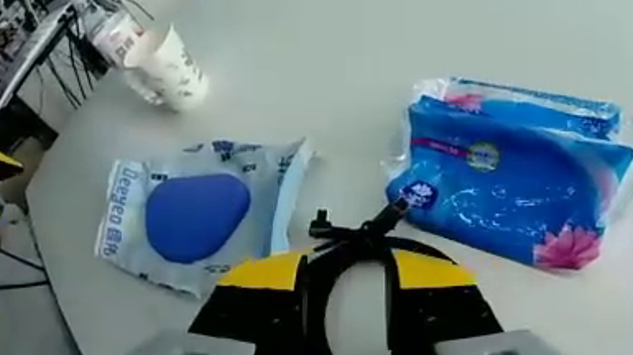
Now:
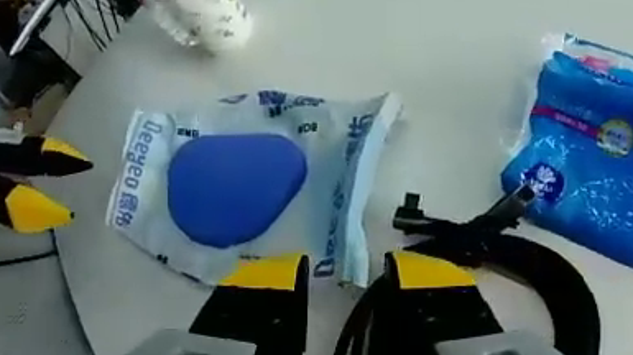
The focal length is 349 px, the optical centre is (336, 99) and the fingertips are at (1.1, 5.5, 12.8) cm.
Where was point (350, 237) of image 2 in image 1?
[274, 246]
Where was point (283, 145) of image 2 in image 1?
[232, 182]
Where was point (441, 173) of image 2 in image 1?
[346, 193]
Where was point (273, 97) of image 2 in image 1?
[224, 146]
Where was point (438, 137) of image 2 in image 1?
[345, 166]
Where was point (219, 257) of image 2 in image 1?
[187, 270]
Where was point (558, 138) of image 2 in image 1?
[433, 161]
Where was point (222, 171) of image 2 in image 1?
[186, 205]
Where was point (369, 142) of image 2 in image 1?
[289, 175]
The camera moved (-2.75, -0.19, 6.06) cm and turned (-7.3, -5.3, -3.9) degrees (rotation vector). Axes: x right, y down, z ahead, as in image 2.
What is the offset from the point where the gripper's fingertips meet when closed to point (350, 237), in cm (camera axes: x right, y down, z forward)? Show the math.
In image 1: (274, 246)
Lens distortion: too large to triangulate
Estimated depth ≈ 13.1 cm
Right of the camera ≈ 0.6 cm
Down from the camera ≈ 5.5 cm
Offset = (right, down, depth) − fingertips = (0.6, 5.5, 13.1) − (1.1, 5.5, 12.8) = (-0.5, 0.0, 0.3) cm
If I closed now, would that point be between the fingertips? yes
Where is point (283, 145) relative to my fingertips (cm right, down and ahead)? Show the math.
In image 1: (232, 182)
Lens distortion: too large to triangulate
Estimated depth ≈ 20.0 cm
Right of the camera = (x − centre x) × depth ÷ focal length = (283 − 336) × 20.0 ÷ 349 = -3.0 cm
Down from the camera = (y − centre y) × depth ÷ focal length = (145 − 99) × 20.0 ÷ 349 = 2.6 cm
Offset = (right, down, depth) − fingertips = (-3.0, 2.6, 20.0) − (1.1, 5.5, 12.8) = (-4.1, -2.9, 7.2) cm
If I closed now, would that point be between the fingertips? no
